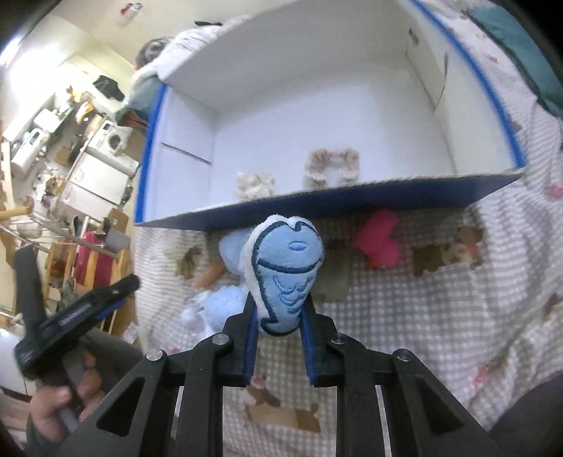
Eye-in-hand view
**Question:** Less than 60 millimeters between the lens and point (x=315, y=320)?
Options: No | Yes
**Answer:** No

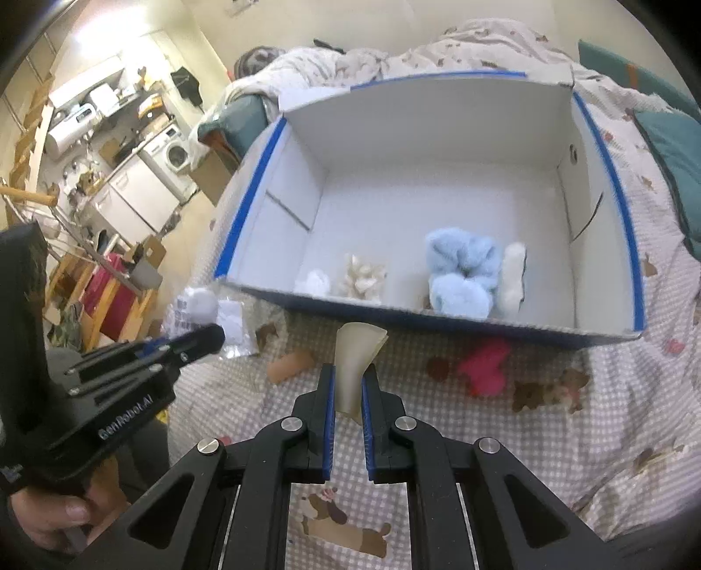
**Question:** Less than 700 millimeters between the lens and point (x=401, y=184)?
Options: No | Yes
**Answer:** Yes

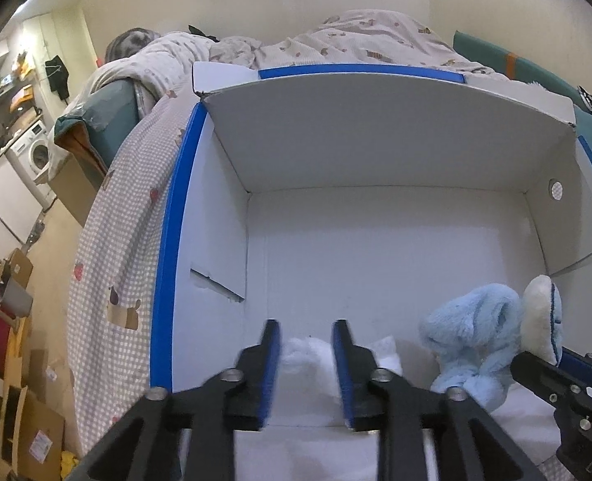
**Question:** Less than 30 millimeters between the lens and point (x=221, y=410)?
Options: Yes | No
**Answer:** No

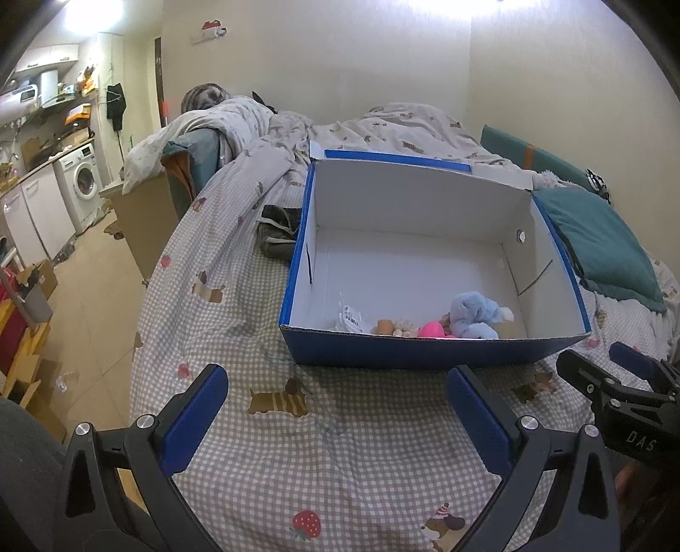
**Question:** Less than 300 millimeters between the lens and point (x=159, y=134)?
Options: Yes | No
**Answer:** No

